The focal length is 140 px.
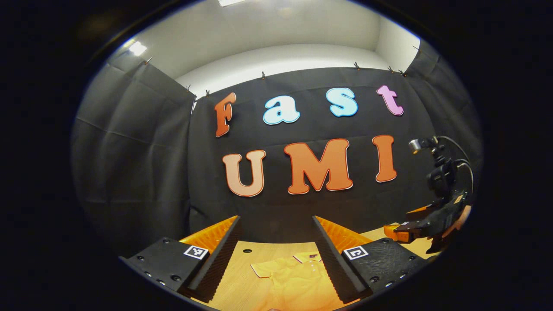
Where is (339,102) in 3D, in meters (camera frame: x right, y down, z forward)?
(0.434, -0.435, 0.810)

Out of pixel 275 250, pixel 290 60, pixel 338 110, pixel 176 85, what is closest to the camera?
pixel 275 250

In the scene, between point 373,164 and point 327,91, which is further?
point 327,91

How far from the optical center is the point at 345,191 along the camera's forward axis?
0.711 meters

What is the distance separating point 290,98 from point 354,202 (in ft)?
2.945

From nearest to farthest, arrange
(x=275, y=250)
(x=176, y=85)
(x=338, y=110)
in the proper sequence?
(x=275, y=250)
(x=338, y=110)
(x=176, y=85)

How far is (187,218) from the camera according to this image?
2.728 ft

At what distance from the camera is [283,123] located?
0.895 metres

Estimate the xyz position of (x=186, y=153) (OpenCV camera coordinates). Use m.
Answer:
(-0.811, -0.049, 1.062)

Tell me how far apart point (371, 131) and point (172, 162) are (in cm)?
146.7

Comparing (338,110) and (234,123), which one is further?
(234,123)

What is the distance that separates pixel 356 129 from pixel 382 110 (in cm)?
31.3

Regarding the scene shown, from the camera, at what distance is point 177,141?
3.212 ft

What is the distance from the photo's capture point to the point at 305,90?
892 millimetres

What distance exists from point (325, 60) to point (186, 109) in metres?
1.541

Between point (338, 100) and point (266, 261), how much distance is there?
3.786ft

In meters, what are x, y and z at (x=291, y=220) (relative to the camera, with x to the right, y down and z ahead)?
(0.096, 0.449, 0.788)

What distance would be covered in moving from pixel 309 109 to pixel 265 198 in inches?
28.20

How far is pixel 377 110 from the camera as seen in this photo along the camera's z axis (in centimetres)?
73.1

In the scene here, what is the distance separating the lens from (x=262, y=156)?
87.9 cm

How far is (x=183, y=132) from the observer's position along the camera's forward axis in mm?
1070

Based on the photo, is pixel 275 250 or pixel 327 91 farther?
pixel 327 91

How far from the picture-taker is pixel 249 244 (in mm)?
707
